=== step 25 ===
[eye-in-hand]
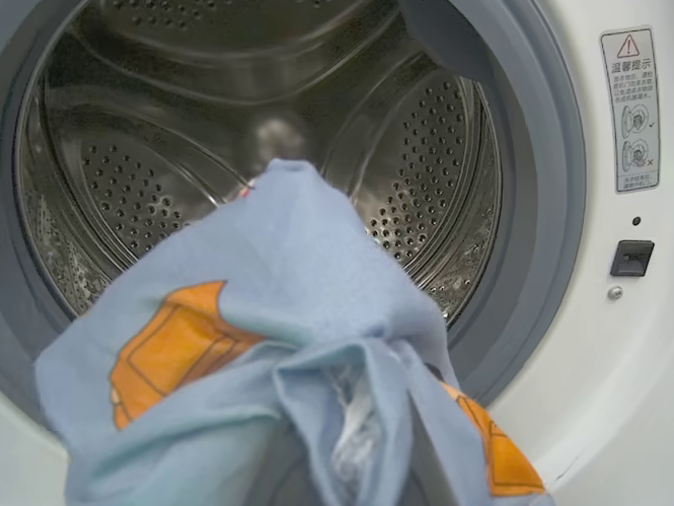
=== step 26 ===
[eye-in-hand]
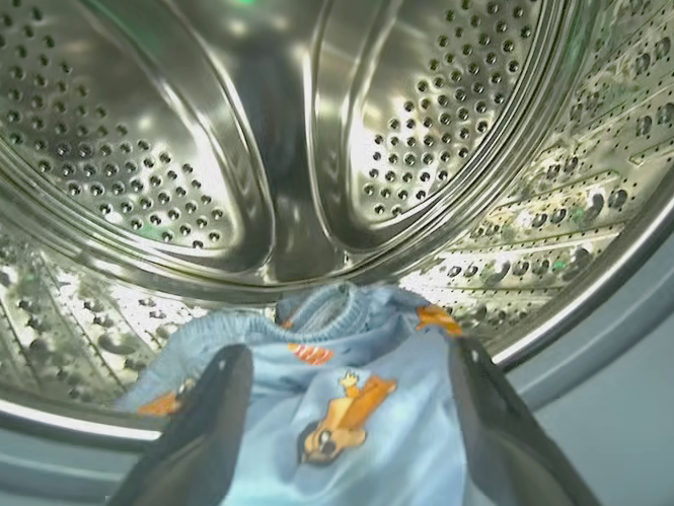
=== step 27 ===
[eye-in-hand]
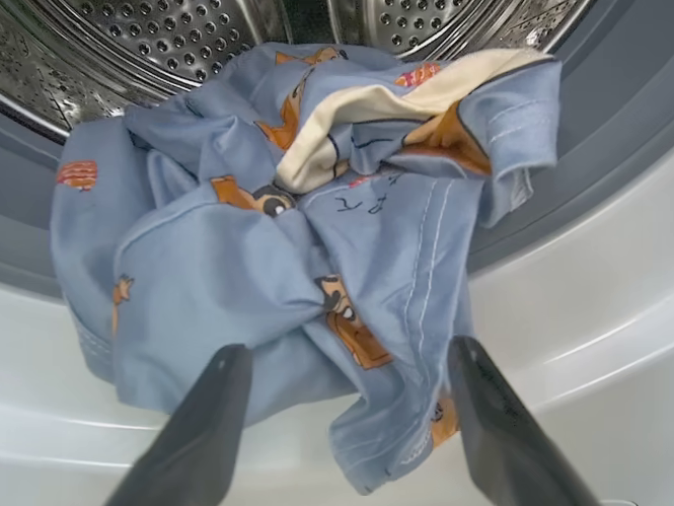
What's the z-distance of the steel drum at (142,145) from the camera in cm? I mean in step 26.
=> 43.5cm, roughly.
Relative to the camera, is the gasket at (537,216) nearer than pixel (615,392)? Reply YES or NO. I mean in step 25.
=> YES.
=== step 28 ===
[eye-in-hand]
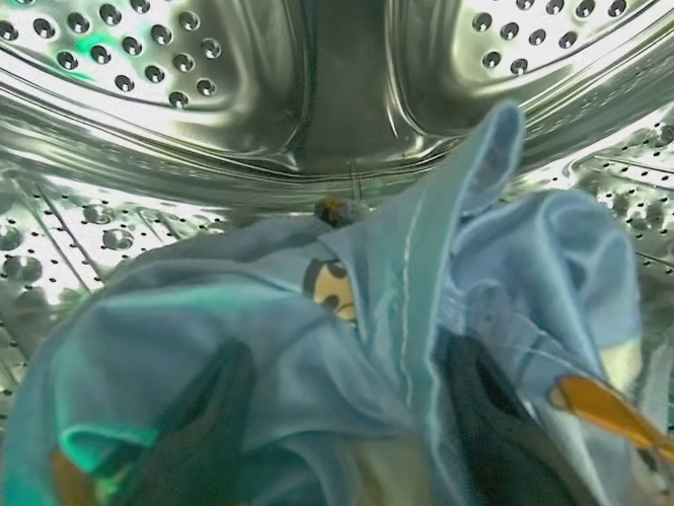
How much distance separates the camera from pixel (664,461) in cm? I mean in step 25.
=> Depth: 32.8cm.
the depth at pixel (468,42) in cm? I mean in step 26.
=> The depth is 40.9cm.
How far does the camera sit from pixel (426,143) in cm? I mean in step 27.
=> It's about 17.5cm away.
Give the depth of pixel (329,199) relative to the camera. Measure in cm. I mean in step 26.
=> Maybe 46.0cm.
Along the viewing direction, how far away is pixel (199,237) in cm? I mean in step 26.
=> It's 47.1cm away.
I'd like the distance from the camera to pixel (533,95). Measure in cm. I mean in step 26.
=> Roughly 42.5cm.
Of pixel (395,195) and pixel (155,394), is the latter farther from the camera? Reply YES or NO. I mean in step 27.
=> NO.
